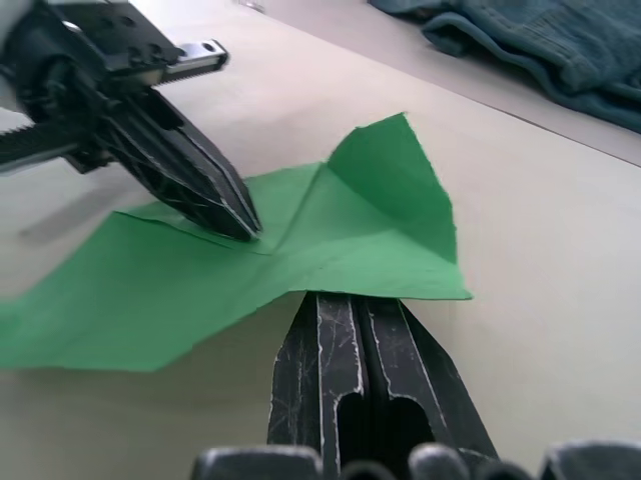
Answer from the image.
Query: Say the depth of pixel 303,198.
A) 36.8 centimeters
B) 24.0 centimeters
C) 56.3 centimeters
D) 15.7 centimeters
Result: D)
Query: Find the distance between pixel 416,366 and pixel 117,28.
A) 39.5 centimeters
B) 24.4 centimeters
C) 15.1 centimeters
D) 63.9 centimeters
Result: C)
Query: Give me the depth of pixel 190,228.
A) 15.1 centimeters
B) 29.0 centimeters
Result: A)
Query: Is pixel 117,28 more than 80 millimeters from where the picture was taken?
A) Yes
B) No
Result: A)
